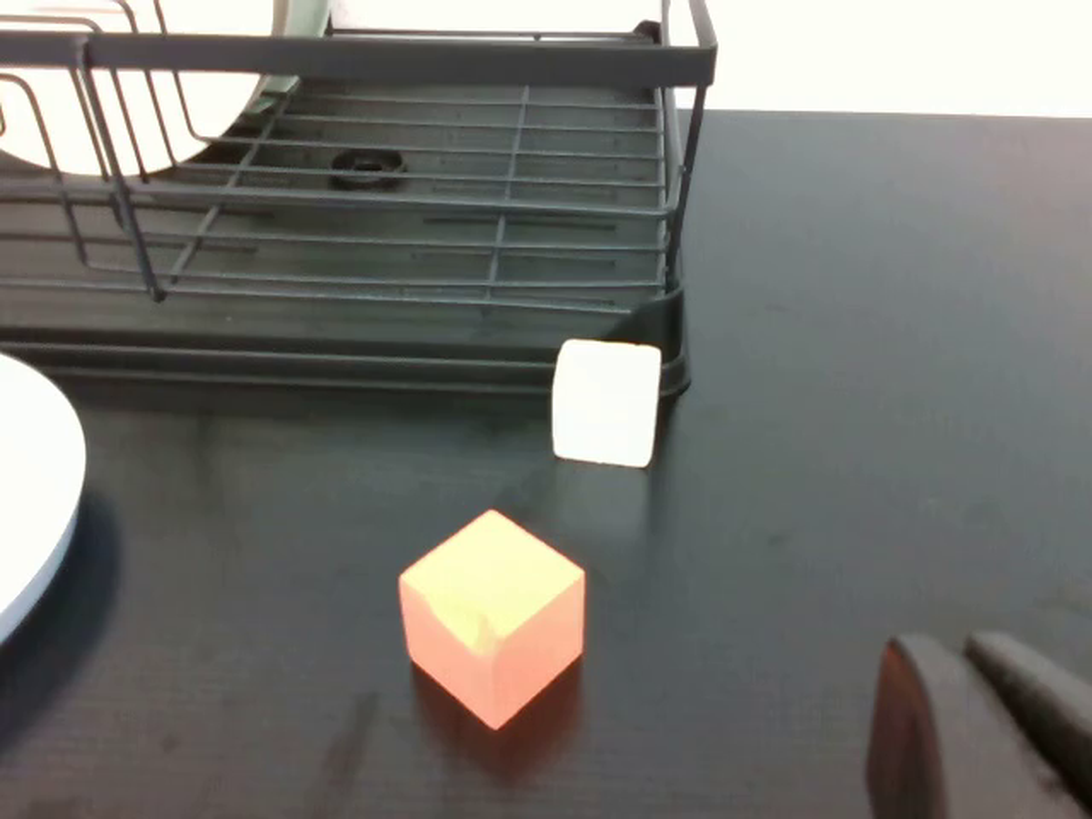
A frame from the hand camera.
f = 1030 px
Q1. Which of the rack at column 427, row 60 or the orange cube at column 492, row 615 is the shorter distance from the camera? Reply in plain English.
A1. When the rack at column 427, row 60 and the orange cube at column 492, row 615 are compared by distance to the camera, the closer is the orange cube.

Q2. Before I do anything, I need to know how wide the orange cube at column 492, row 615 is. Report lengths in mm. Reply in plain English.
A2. The width across the orange cube at column 492, row 615 works out to 53 millimeters.

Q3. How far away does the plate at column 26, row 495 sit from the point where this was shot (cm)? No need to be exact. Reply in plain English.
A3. The distance between the lens and the plate at column 26, row 495 is 34 centimeters.

